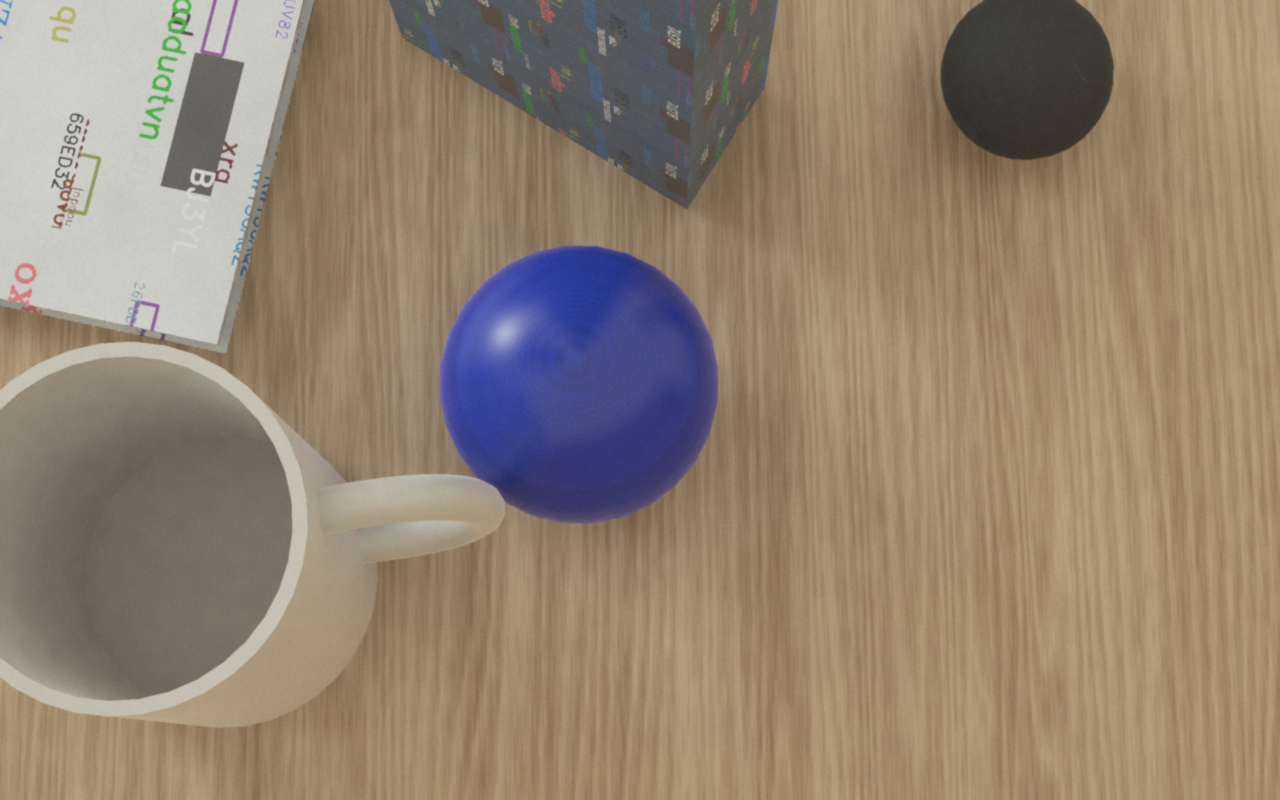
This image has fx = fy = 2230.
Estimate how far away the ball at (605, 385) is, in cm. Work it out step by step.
Real size: about 6.5 cm
Opposite edges: (440, 385), (717, 385)
Size in the image = 717 - 440 = 277 px
Depth = focal length * real size / size in the image = 2230 * 6.5 / 277 = 52.3 cm
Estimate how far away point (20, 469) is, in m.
0.49
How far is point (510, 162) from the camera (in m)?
0.58
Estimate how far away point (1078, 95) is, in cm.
54.2
